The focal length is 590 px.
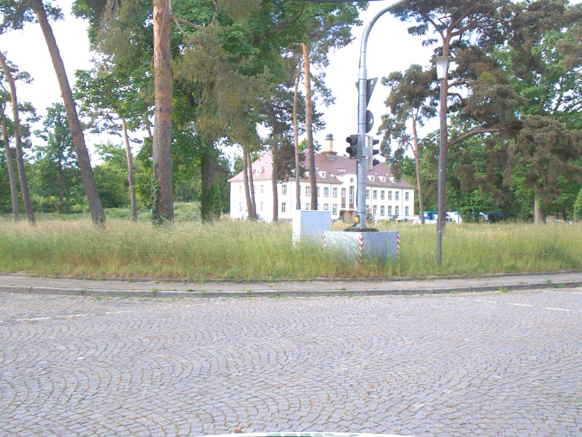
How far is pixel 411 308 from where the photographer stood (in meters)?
10.2

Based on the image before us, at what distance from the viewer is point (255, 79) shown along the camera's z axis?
590 inches

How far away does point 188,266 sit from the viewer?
13865mm

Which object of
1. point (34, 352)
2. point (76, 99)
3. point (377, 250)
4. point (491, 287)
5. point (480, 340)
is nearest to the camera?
point (34, 352)

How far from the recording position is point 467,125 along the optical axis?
3233cm

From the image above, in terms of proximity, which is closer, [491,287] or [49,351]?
[49,351]

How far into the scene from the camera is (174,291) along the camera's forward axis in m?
12.2

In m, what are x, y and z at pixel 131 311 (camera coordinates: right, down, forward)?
(-2.71, 1.50, 9.91)

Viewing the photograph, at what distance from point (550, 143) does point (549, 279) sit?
38.6ft

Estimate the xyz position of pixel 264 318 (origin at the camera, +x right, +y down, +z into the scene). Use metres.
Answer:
(-0.41, 1.47, 9.12)

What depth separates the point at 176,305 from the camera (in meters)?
10.8

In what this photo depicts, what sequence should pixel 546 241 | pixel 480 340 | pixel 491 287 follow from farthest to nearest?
pixel 546 241
pixel 491 287
pixel 480 340

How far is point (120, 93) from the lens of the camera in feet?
86.0

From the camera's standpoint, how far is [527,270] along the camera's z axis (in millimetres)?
16157

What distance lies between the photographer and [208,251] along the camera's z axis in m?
14.2

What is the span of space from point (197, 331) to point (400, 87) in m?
25.4

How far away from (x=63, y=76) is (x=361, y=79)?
1256 centimetres

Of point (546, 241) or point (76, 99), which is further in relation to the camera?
point (76, 99)

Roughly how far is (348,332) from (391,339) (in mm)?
650

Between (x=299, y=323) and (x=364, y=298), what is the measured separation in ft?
11.6

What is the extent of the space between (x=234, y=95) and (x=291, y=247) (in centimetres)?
410

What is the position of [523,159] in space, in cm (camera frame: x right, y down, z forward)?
(974, -236, 2478)

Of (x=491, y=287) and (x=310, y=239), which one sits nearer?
(x=491, y=287)
